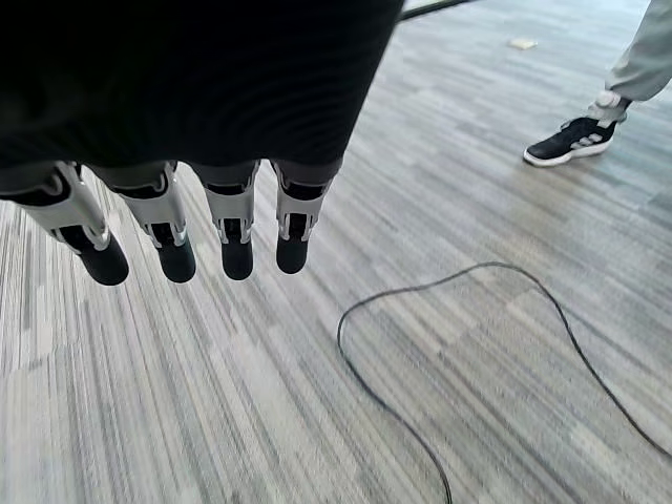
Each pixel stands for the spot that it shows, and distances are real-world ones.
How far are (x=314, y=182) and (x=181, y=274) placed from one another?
88 mm

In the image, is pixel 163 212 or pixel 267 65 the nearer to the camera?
pixel 267 65

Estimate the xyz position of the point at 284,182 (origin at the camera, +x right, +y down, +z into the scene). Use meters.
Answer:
(-0.010, -0.024, 0.093)

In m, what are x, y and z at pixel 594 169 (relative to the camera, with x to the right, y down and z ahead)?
(0.786, -0.283, 0.937)

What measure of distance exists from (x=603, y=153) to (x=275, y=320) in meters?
1.04

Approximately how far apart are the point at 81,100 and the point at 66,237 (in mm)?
75

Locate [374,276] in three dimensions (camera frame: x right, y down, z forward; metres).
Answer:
(0.134, 0.018, 0.790)

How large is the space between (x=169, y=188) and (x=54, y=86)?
6.3 centimetres

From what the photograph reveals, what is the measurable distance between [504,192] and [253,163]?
1006mm

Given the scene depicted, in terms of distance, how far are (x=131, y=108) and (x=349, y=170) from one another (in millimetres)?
1063

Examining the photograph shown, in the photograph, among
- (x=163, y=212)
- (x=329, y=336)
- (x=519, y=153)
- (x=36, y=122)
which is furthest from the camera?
(x=519, y=153)

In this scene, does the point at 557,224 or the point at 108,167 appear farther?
the point at 557,224

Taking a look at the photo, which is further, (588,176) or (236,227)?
(588,176)

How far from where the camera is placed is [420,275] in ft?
2.56

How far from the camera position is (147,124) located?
5.2cm

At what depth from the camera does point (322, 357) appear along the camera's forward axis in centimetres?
67.6

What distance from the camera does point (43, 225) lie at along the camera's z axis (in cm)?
9.2

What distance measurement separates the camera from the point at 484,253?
80.2cm

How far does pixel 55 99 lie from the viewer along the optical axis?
45 millimetres

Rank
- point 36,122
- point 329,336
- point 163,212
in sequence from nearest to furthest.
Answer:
point 36,122
point 163,212
point 329,336

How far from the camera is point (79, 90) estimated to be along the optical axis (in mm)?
44

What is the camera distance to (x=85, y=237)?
4.24 inches

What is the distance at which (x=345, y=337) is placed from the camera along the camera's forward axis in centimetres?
70.1
